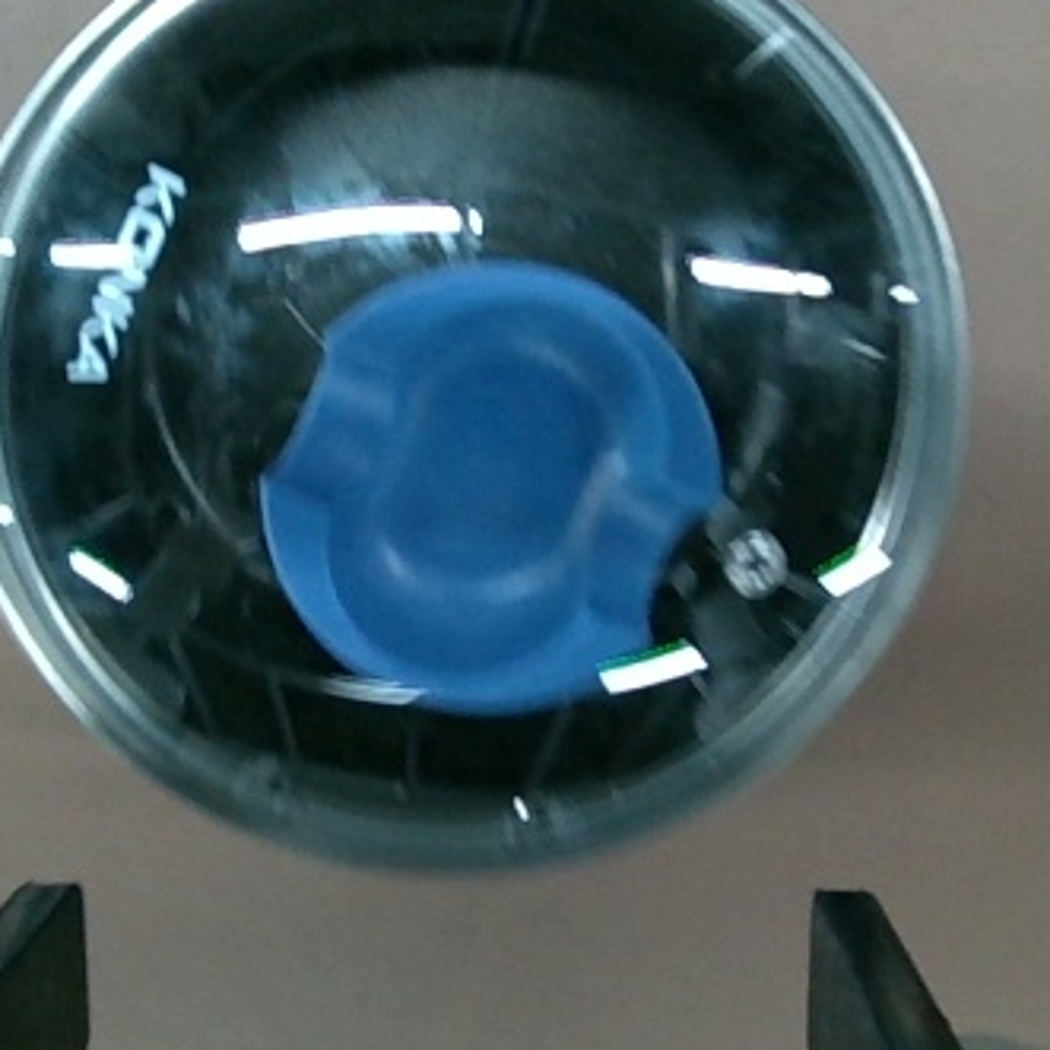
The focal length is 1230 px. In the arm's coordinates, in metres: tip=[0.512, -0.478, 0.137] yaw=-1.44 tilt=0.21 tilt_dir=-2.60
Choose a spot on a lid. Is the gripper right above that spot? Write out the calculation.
Lid: pixel (461, 118)
Where the gripper would land: (445, 728)
Offset right in the image ~ 0.006 m
Offset up in the image ~ 0.102 m
Image right, in the arm's axes = (cos(yaw), sin(yaw)) = (cos(-1.44), sin(-1.44)) = (0.130, -0.991)
Image up, in the arm's axes = (-sin(yaw), cos(yaw)) = (0.991, 0.130)
Move = offset right * image right + offset up * image up = 0.006 * (0.130, -0.991) + 0.102 * (0.991, 0.130) = (0.102, 0.007) m
Goal = tip + move = (0.512, -0.478) + (0.102, 0.007) = (0.614, -0.471) m
Distance to move = sqrt(0.102**2 + 0.007**2) = 0.102 m
Lined up (within 0.02 m)? 0.102 >= 0.02, so no
